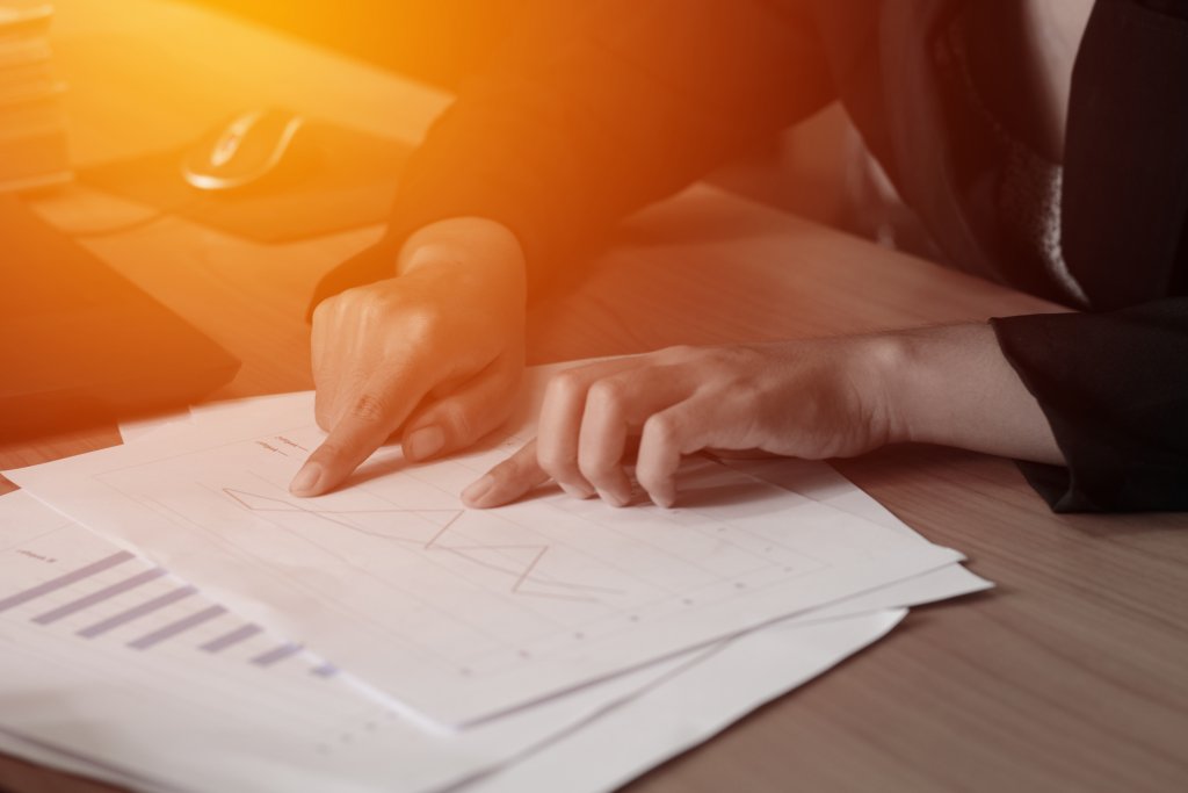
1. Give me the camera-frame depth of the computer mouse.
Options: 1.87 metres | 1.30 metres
1.30 metres
